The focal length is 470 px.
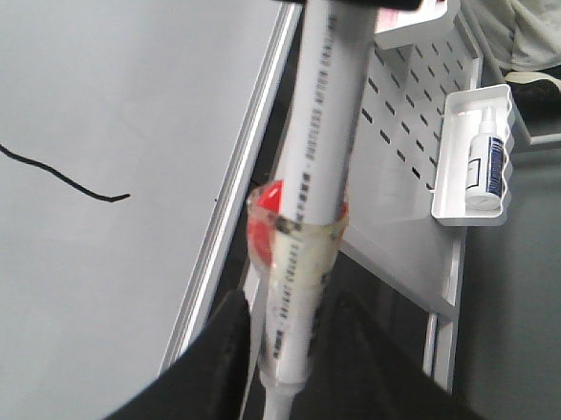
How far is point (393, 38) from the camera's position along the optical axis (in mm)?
495

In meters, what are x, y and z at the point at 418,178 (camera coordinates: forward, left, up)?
(0.587, -0.172, 0.040)

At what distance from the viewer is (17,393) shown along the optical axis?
0.720ft

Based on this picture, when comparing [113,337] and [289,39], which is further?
[289,39]

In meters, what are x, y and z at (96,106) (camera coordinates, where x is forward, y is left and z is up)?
(0.253, 0.098, 0.055)

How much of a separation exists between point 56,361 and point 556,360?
907mm

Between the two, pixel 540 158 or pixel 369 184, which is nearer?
pixel 369 184

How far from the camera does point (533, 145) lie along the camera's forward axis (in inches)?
39.07

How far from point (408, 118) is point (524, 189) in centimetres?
62.4

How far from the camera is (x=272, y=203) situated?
118mm

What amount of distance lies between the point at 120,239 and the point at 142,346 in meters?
0.062

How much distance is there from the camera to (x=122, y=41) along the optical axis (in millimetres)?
268

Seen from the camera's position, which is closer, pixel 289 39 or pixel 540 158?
pixel 289 39

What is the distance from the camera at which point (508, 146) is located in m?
0.600

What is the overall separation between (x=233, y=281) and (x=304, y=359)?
214mm

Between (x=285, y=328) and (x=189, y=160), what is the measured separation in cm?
20.2

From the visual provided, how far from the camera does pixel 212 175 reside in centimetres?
31.4

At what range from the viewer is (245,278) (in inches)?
13.39

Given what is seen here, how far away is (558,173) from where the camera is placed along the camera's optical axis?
40.44 inches

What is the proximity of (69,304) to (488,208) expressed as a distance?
0.490 meters

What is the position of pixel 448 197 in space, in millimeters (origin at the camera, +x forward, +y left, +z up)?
(602, -216, 17)

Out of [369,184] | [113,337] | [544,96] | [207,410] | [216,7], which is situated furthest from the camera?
[544,96]

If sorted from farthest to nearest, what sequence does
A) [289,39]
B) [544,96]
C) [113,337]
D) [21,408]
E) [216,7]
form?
[544,96]
[289,39]
[216,7]
[113,337]
[21,408]
